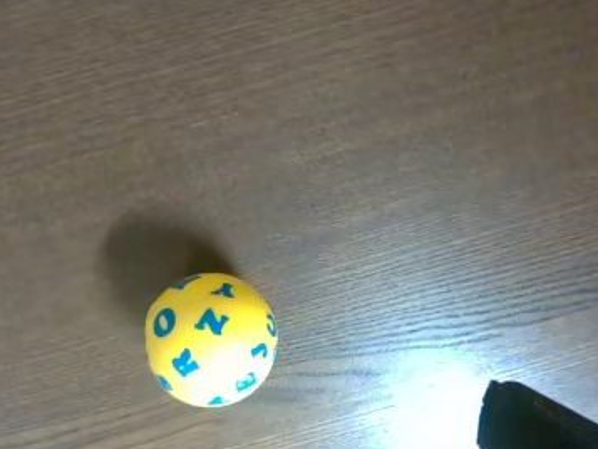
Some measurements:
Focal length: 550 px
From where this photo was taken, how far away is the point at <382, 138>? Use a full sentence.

The camera is separated from the point at <382, 138> by 0.310 metres.

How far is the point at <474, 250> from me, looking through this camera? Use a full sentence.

The point at <474, 250> has a depth from the camera of 0.331 metres.

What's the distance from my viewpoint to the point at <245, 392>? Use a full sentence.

By my estimate, the point at <245, 392> is 0.258 metres from the camera.

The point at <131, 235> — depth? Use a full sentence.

The camera's distance to the point at <131, 235> comes out to 0.291 metres.

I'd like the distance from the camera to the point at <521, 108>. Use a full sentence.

The range from the camera to the point at <521, 108> is 0.323 metres.

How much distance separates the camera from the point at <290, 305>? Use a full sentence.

In this image, the depth of the point at <290, 305> is roughly 0.314 metres.

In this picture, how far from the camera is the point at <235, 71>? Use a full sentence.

The estimated depth of the point at <235, 71> from the camera is 0.289 metres.

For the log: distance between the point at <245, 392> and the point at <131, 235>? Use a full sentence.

The distance from the point at <245, 392> to the point at <131, 235> is 0.104 metres.

